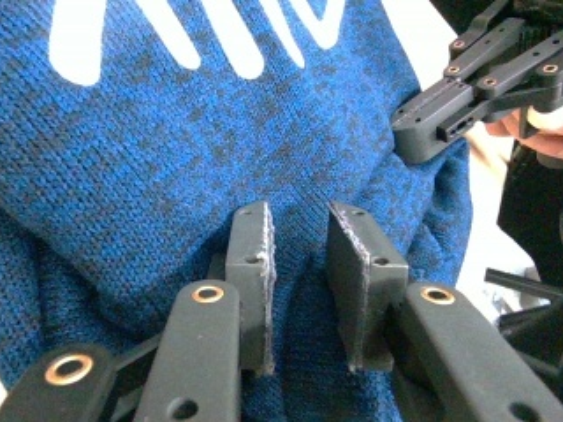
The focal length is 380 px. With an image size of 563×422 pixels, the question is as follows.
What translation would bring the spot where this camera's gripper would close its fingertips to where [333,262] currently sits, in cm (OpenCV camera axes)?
(0.8, 0.7, -1.3)

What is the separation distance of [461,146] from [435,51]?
6.13 inches

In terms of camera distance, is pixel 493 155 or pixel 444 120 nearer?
pixel 444 120

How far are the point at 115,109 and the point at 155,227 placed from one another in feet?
0.110

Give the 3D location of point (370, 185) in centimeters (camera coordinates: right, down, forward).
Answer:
(3.9, -1.1, 17.2)

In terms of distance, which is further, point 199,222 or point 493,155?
point 493,155

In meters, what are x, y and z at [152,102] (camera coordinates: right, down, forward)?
(-0.037, -0.031, 0.108)

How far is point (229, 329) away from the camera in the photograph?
60 millimetres

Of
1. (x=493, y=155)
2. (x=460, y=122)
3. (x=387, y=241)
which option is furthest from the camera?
(x=493, y=155)

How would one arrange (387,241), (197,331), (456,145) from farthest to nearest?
(456,145), (387,241), (197,331)

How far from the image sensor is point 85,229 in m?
0.094

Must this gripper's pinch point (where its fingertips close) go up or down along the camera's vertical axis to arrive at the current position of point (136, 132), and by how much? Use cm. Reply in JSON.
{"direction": "up", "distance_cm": 2.8}

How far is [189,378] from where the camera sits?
5.1 centimetres

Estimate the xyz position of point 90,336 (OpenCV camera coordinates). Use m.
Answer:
(-0.040, 0.026, 0.078)

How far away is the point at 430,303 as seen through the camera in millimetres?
68

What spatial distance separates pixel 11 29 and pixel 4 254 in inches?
2.10

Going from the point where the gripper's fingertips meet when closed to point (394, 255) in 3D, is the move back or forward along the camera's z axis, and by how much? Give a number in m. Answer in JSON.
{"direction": "back", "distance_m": 0.035}

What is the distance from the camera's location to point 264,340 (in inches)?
3.09

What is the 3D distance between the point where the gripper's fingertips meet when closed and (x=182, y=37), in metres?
0.072

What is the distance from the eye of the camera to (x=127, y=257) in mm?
98

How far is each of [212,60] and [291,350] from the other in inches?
3.76

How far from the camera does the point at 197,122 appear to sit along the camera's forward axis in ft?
0.392

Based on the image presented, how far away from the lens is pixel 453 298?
2.74 inches

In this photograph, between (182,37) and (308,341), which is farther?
(182,37)

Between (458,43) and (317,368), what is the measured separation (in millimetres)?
194

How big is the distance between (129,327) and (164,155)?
49 mm

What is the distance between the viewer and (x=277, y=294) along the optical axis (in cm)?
10.5
